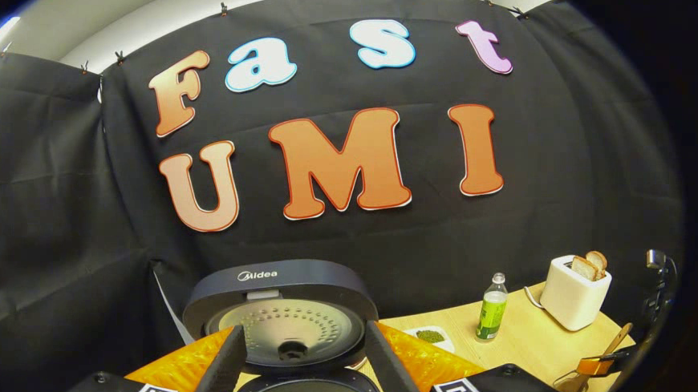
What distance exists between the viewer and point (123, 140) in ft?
2.349

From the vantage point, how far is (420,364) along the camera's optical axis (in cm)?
9.0

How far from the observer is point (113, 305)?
0.506m

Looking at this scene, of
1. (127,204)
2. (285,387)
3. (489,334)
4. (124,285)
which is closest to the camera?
(285,387)

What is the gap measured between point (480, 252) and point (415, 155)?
1.238 ft

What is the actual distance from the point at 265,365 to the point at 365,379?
0.155 meters

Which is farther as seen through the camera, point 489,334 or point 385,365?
point 489,334

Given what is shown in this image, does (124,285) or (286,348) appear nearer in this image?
(286,348)

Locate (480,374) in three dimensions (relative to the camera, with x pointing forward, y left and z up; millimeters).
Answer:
(68, -59, -76)

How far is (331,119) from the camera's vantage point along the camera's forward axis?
0.677 meters

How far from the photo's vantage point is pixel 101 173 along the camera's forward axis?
0.634m

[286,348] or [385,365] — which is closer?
[385,365]

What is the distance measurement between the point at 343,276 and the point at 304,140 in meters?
0.535

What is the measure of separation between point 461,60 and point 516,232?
2.013ft

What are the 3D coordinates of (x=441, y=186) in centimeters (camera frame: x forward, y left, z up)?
(69.0, -26.2, 3.4)

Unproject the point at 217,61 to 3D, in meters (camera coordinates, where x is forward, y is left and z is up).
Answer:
(0.695, 0.421, 0.554)

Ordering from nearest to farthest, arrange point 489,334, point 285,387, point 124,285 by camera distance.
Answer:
1. point 285,387
2. point 489,334
3. point 124,285

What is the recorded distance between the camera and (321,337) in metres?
0.290

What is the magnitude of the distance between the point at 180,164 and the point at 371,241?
694 millimetres

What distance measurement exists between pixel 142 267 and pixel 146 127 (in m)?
0.642

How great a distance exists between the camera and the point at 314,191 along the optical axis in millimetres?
710

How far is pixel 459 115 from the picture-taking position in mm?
670

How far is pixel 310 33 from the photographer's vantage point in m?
0.674
